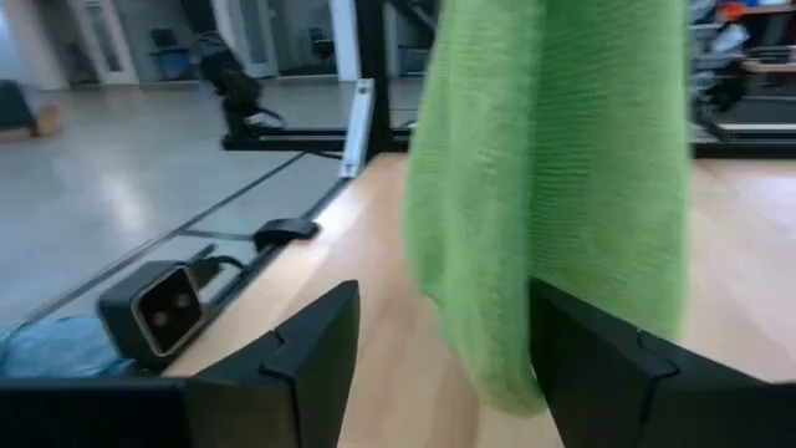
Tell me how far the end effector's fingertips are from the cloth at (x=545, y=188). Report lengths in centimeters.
approx. 4.0 centimeters

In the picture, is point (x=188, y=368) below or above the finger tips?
below

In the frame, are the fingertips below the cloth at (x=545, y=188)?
yes

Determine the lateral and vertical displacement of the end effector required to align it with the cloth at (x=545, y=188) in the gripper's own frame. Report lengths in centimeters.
right 2.8 centimeters and up 2.8 centimeters

